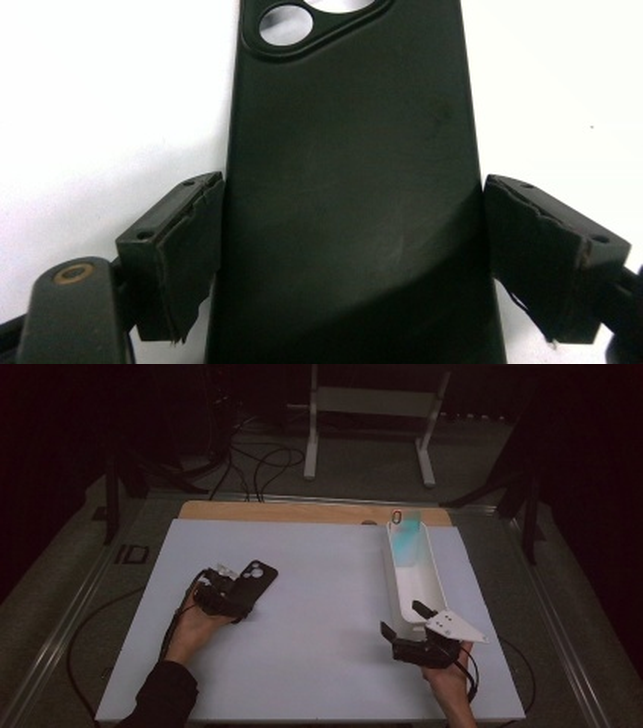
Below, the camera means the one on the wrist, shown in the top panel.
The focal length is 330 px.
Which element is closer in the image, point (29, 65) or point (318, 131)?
point (318, 131)

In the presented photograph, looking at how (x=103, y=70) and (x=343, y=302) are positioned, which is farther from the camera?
(x=103, y=70)

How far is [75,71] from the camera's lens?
0.376 feet

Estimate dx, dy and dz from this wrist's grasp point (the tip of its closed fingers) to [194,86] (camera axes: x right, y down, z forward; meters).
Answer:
(-0.053, -0.041, 0.000)

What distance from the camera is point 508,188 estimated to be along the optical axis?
0.076 m

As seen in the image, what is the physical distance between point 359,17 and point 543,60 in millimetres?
70

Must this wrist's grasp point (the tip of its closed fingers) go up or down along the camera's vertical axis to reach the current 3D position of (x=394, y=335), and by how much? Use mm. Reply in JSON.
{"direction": "down", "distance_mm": 29}

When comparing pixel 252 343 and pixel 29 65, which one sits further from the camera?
pixel 29 65

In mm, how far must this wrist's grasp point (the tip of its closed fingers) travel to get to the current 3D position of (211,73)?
66

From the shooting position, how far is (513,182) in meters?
0.077

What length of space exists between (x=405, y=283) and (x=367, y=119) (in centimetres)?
4.4

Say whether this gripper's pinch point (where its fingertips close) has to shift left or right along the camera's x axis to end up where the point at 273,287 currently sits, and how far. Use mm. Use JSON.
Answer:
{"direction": "left", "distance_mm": 21}

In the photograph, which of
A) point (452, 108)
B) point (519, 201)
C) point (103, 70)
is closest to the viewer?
point (519, 201)

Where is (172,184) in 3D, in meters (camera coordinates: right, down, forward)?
(-0.047, 0.001, 0.104)

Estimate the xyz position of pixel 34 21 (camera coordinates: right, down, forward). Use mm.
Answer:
(-106, -59, 120)

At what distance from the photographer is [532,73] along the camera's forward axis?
0.381ft

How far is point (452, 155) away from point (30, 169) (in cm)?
12.9

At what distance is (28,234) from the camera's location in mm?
99

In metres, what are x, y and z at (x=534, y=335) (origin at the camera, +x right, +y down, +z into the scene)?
(0.055, 0.040, 0.085)

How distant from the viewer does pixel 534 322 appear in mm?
67

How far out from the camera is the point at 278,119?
0.301 ft

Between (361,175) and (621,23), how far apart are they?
0.122 metres

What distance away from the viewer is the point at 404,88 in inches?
3.68

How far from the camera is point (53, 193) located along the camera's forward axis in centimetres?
10.2

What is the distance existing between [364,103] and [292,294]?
54 millimetres

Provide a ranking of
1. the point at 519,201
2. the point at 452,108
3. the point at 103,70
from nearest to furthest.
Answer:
the point at 519,201 → the point at 452,108 → the point at 103,70

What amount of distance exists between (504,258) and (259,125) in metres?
0.070
